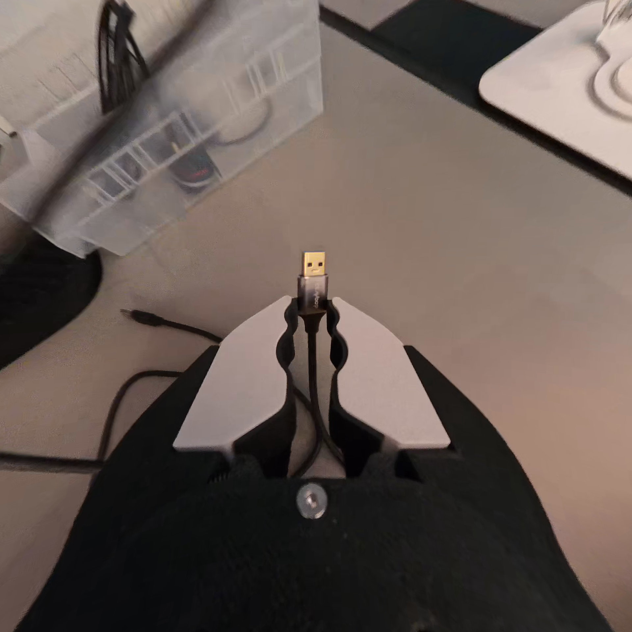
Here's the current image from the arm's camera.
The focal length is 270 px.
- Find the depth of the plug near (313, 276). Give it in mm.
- Roughly 135 mm.
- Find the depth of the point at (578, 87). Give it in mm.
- Roughly 228 mm.
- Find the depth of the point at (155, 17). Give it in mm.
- Roughly 294 mm.
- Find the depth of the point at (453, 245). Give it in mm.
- Roughly 207 mm.
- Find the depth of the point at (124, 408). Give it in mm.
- Roughly 216 mm.
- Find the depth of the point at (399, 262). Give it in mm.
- Roughly 211 mm.
